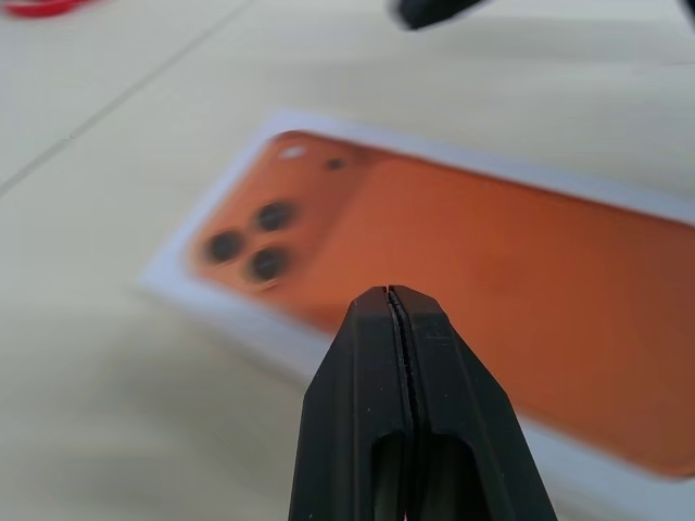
### Find which of pixel (282, 245) and pixel (138, 100) lies farther from the camera. Reply in plain English.
That's pixel (138, 100).

### Could you work out the distance between pixel (225, 237) and pixel (282, 245)? Reply in plain English.
roughly 2.8 centimetres

### Give me the direct distance from pixel (389, 322) to pixel (433, 310). Reply in plain English.
Somewhere around 0.9 centimetres.

### Find the real distance, not the image one, between pixel (138, 100) and pixel (457, 440). Reply in plain English.
roughly 29.7 centimetres

### camera to pixel (433, 310) distance pls
Reply in plain English.
Close to 7.9 centimetres.

